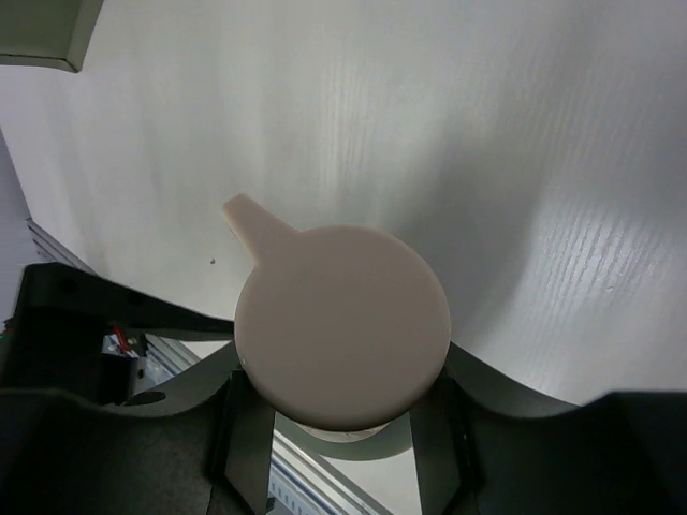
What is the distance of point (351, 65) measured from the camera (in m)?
0.229

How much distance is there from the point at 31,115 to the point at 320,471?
593 mm

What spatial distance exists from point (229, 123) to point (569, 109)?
0.758 ft

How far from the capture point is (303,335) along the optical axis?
0.091 m

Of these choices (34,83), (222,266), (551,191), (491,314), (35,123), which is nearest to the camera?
(551,191)

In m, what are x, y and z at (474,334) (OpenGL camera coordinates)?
(0.074, -0.042, -0.244)

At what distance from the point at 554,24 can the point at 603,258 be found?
0.100 meters

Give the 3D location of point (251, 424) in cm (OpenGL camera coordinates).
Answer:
(-2.2, -3.6, -9.4)

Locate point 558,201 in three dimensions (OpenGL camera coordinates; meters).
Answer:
(0.095, 0.027, -0.188)

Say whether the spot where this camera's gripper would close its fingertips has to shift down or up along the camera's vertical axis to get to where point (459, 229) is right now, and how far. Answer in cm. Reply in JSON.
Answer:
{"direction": "up", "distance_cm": 3.7}

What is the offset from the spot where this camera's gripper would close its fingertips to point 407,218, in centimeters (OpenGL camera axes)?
(3.6, 4.5, -9.4)

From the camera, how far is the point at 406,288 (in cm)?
9.7

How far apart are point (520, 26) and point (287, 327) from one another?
0.162m

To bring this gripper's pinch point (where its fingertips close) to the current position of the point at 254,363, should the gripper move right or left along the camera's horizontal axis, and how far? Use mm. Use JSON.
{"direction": "left", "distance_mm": 18}

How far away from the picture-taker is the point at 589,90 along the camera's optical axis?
166 millimetres

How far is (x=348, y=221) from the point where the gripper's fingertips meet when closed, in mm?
132

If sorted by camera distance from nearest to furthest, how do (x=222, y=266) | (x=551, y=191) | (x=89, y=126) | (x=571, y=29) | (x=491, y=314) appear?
(x=571, y=29)
(x=551, y=191)
(x=491, y=314)
(x=222, y=266)
(x=89, y=126)

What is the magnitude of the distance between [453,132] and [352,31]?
0.255 ft

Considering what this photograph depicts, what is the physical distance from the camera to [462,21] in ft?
0.609

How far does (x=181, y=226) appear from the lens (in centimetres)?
41.6

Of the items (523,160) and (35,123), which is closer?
(523,160)

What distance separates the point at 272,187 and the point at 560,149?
195mm

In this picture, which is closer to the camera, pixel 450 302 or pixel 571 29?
pixel 571 29

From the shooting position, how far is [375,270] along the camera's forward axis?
99 millimetres

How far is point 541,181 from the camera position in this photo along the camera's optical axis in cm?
19.0

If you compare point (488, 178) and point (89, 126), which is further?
point (89, 126)

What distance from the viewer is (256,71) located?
27.5 cm
